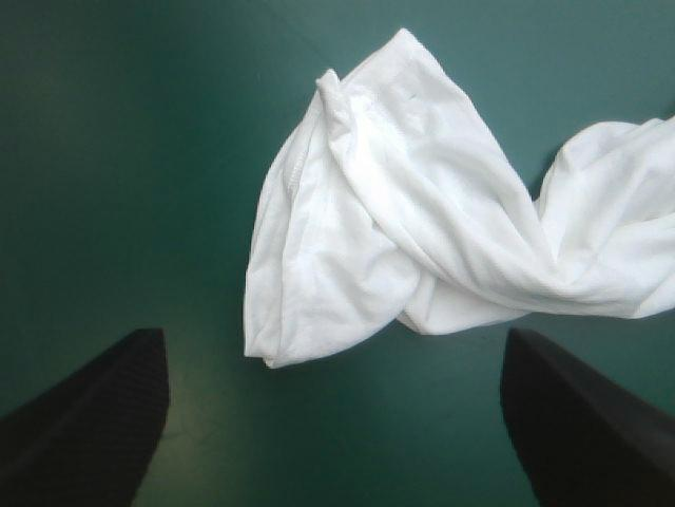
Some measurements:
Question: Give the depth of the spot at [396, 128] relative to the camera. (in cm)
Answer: 30.1 centimetres from the camera.

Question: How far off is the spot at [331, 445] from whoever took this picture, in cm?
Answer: It's about 31.3 centimetres away.

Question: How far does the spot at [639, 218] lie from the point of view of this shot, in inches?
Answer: 11.8 inches or so.

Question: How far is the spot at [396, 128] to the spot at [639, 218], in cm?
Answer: My estimate is 14.7 centimetres.

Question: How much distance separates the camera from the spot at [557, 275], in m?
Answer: The camera is 0.283 metres from the spot at [557, 275].

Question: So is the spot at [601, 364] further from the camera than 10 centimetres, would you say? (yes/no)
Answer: yes

